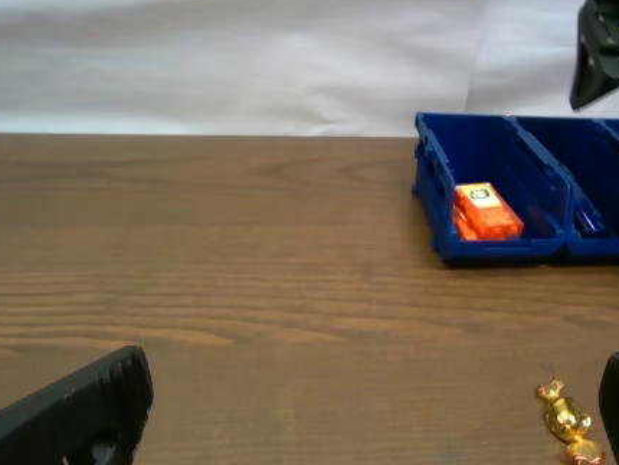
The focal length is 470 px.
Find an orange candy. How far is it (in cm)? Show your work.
Position in the image: (487, 213)
Edge pixels: (453, 212), (512, 210)
Apparent size = sqrt((512 - 453)^2 + (212 - 210)^2) = 59 px
Actual size: about 4.9 cm
Depth = focal length * actual size / apparent size = 470 * 4.9 / 59 = 39.0 cm
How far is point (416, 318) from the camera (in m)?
0.348
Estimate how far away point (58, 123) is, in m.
0.585
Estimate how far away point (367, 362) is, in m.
0.311
